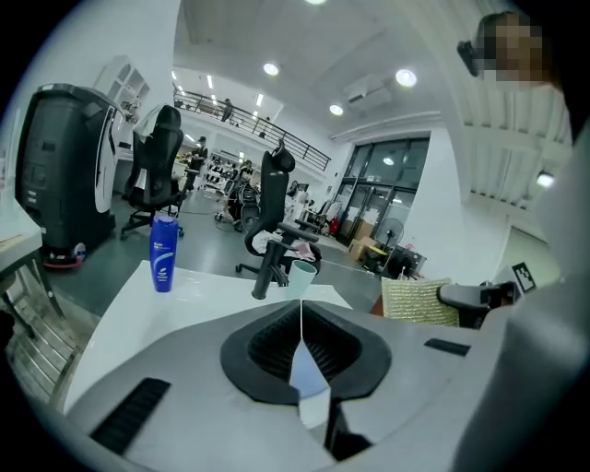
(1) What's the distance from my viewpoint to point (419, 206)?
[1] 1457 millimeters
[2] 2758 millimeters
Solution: [2]
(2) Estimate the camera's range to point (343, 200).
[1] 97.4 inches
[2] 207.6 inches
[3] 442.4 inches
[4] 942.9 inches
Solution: [2]
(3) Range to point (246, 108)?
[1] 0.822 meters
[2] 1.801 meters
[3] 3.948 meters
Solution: [3]
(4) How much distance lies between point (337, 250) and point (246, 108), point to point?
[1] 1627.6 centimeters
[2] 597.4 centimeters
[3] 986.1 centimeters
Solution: [2]
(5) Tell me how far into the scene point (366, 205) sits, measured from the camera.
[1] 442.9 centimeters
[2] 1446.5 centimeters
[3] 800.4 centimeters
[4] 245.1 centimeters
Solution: [1]
